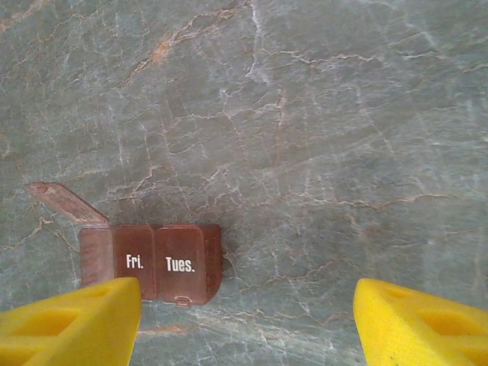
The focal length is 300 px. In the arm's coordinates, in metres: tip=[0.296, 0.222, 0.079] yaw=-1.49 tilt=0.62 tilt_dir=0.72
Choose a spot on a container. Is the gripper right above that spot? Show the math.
Container: pixel (152, 261)
Spot straight below the gripper: (296, 254)
Gap right in the picture ≈ -0.068 m
Gap up in the picture ≈ -0.005 m
Picture right, in the arm's axes = (cos(yaw), sin(yaw)) = (cos(-1.49), sin(-1.49)) = (0.081, -0.997)
Picture up, in the arm's axes = (-sin(yaw), cos(yaw)) = (0.997, 0.081)
Move = gap right × picture right + gap up × picture up = -0.068 × (0.081, -0.997) + (-0.005) × (0.997, 0.081) = (-0.010, 0.067) m
New position = tip + move = (0.296, 0.222) + (-0.010, 0.067) = (0.286, 0.289) m
Length of the move = √((-0.010)² + 0.067²) = 0.068 m
Lined up (within 0.02 m)? 0.068 ≥ 0.02, so no
